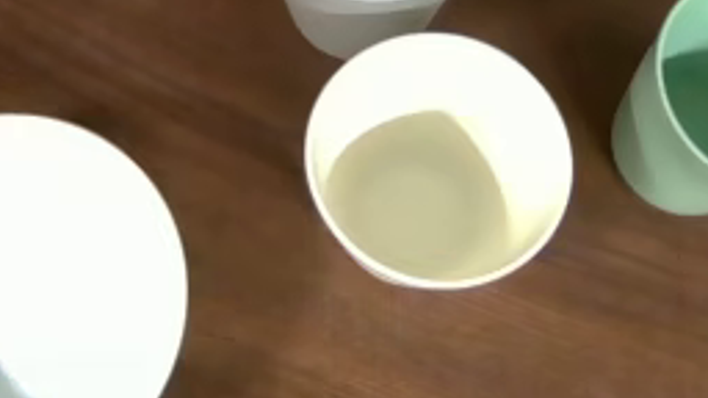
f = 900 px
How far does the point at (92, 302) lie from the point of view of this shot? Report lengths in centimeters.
Looks like 33.2 cm.
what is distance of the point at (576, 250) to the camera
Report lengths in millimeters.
Estimated at 342 mm.
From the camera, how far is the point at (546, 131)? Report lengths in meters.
Its depth is about 0.269 m.
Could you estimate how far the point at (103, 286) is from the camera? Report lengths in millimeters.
I'd estimate 331 mm.
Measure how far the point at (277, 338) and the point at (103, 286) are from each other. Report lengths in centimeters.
About 6.4 cm, straight-line.
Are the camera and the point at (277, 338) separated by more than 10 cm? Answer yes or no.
yes
